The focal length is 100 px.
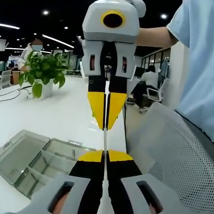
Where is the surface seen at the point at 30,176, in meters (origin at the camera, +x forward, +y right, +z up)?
(0.123, -0.145, -0.136)

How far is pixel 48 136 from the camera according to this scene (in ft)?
0.925

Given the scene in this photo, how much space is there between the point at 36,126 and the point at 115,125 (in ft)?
1.008

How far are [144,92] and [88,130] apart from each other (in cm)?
252.7

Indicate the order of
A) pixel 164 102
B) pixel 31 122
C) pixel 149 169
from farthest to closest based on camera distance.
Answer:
pixel 164 102
pixel 31 122
pixel 149 169

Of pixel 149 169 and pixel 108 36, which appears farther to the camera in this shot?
pixel 149 169

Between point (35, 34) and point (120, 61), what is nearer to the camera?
point (120, 61)

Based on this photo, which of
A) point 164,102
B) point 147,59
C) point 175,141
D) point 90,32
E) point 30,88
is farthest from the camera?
point 147,59

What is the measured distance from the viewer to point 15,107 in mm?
387

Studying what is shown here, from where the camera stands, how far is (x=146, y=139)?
0.273m

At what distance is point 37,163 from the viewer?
153 mm

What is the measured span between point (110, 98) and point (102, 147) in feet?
0.686

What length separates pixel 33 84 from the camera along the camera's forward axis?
0.489m

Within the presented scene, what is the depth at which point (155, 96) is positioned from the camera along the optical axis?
92.13 inches

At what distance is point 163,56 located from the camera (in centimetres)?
382.0

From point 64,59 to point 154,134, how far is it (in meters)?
0.651

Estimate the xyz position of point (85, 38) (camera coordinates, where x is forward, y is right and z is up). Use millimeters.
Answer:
(125, -31, 101)

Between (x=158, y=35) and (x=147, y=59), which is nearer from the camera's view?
(x=158, y=35)

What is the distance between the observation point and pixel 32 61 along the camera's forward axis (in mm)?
479

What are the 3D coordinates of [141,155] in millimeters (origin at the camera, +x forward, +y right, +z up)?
(262, 98, -138)

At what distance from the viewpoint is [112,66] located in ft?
0.459

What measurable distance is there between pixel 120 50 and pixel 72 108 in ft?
1.428

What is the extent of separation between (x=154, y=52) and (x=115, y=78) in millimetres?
5842
